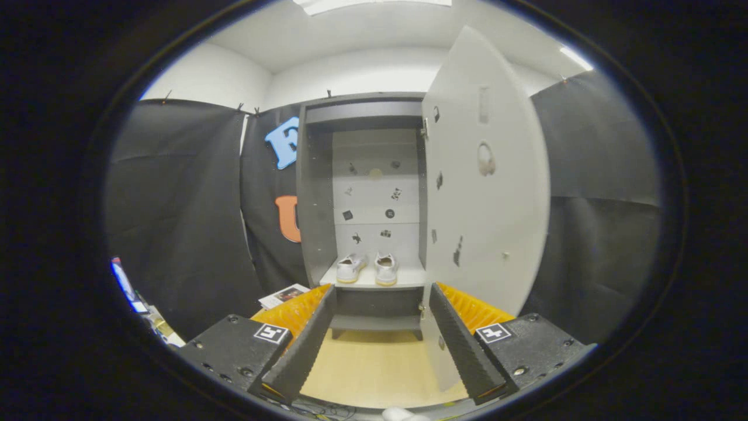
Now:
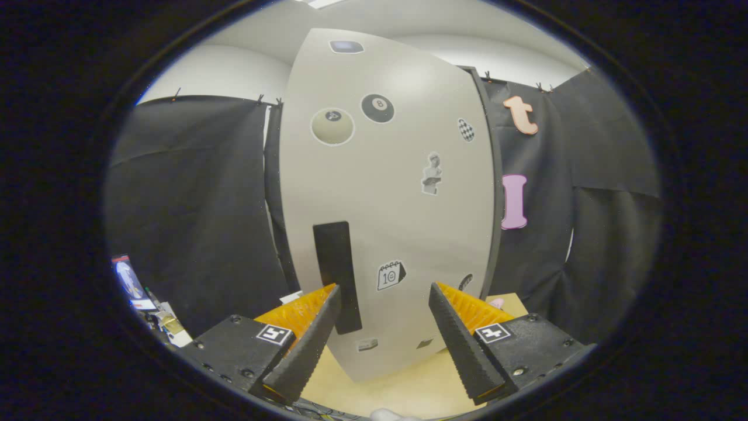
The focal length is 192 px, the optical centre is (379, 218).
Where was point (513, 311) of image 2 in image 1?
hidden
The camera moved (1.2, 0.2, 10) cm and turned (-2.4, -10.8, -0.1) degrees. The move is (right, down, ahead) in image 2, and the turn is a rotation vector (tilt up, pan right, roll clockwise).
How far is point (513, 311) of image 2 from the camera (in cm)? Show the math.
Same point in image 1: hidden, so can't triangulate
Depth ~ 66.3 cm
